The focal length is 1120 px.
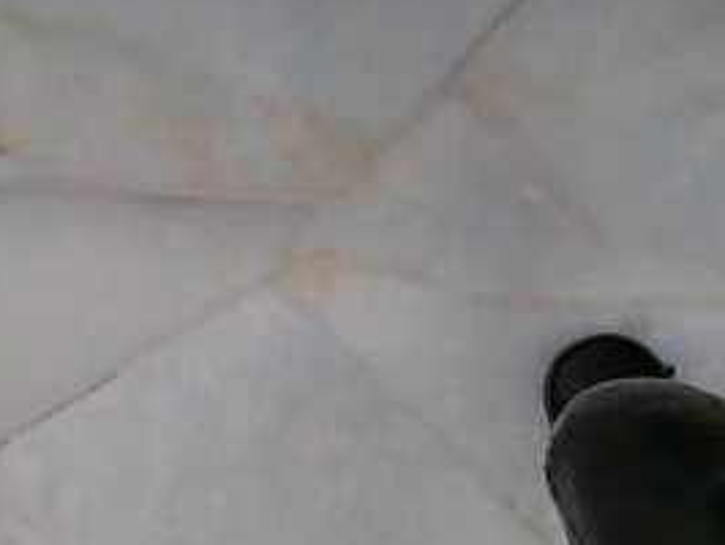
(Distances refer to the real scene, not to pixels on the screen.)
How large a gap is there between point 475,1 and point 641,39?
0.092 meters

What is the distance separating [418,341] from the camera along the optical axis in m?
0.650

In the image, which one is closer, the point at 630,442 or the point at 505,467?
the point at 630,442

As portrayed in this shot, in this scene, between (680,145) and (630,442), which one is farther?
(680,145)

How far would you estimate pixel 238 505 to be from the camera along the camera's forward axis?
659 millimetres

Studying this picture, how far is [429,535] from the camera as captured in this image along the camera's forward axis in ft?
2.120

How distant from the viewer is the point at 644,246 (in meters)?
0.644

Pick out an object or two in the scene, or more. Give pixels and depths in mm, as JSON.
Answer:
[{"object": "marble floor", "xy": [162, 80], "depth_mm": 669}]

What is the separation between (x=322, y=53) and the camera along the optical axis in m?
0.660

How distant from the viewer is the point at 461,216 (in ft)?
2.135

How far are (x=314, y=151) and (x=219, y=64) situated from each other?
7.8 centimetres

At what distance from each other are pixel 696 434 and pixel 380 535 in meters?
0.577

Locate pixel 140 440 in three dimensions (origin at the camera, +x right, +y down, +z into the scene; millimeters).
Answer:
(-136, 104, 666)

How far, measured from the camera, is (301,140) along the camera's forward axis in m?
0.660

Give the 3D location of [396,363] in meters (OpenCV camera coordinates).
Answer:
(0.019, 0.054, 0.651)

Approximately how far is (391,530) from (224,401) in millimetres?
124

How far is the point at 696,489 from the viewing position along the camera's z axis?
8.3 cm
